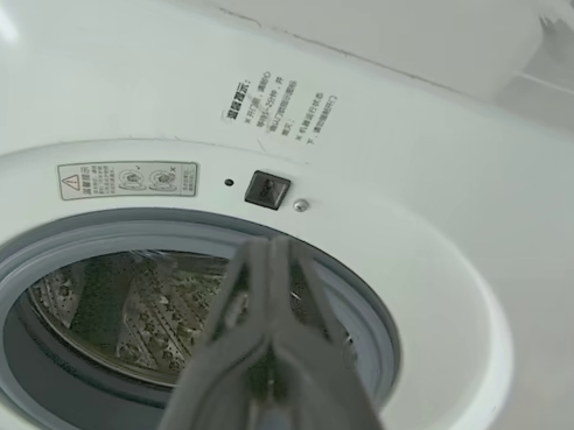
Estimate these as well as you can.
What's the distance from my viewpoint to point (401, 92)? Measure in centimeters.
Approx. 27.5 centimeters
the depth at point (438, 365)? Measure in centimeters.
Approx. 45.5 centimeters
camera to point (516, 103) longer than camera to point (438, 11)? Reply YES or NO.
NO
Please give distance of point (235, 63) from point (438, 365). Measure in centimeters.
Approx. 30.4 centimeters
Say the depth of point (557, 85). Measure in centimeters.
Approx. 34.2 centimeters
